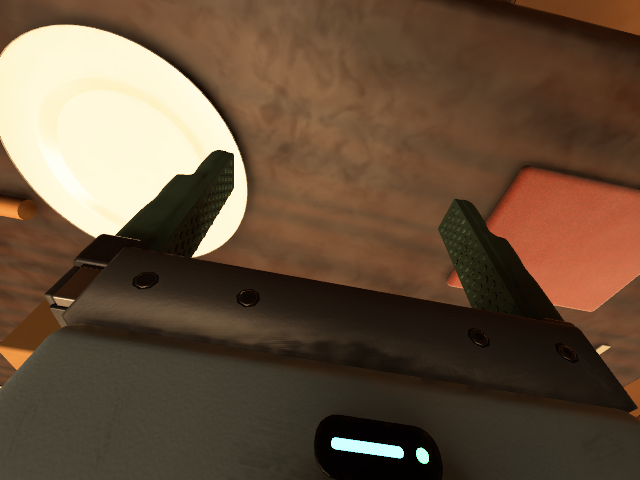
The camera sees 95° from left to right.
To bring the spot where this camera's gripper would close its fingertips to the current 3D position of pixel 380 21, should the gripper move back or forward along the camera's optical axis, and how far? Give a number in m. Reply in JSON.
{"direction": "forward", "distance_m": 0.087}

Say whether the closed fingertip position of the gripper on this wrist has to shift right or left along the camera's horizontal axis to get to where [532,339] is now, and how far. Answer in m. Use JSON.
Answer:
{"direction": "right", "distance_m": 0.037}

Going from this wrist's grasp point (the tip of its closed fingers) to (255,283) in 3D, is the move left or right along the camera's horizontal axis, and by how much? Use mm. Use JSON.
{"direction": "left", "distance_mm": 26}

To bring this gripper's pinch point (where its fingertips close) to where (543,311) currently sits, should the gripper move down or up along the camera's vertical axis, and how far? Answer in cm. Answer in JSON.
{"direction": "down", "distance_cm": 4.7}

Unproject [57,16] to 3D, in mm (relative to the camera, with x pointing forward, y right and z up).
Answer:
(249, -224, 191)

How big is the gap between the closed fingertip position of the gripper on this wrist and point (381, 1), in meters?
0.185

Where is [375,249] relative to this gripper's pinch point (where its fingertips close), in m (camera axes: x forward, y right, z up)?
(0.236, 0.062, -0.037)

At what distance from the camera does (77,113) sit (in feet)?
0.966

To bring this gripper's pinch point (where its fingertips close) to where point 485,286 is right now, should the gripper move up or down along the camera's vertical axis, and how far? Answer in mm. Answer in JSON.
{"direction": "down", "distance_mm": 42}

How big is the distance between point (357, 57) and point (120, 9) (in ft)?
0.663

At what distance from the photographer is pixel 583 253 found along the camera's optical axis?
350mm

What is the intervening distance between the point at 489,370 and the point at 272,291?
0.152 ft

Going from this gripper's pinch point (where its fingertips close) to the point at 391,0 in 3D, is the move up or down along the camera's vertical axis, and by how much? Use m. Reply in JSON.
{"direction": "up", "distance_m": 0.164}

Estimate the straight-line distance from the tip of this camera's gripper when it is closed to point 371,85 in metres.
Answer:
0.169

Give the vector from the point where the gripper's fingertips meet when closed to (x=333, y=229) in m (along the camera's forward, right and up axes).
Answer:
(0.220, 0.006, -0.011)

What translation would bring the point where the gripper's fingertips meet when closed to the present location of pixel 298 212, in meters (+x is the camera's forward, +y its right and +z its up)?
(0.207, -0.038, 0.010)

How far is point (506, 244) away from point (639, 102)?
28.1 cm

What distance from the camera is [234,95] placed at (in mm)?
279

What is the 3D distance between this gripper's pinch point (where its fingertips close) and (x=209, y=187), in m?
0.066

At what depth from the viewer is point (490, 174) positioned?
312 millimetres
